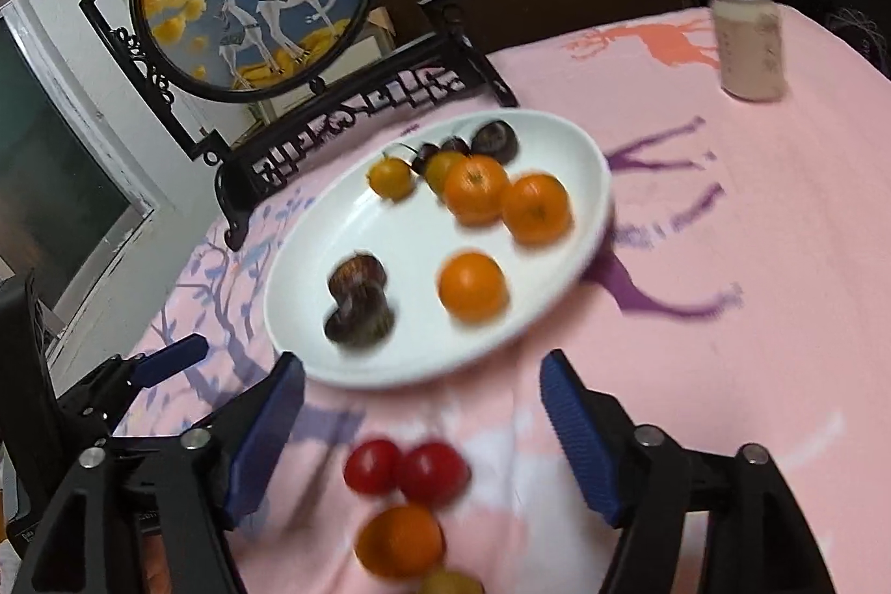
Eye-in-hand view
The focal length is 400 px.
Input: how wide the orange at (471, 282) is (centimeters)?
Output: 3.5 centimetres
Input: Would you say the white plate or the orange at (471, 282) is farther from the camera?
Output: The white plate
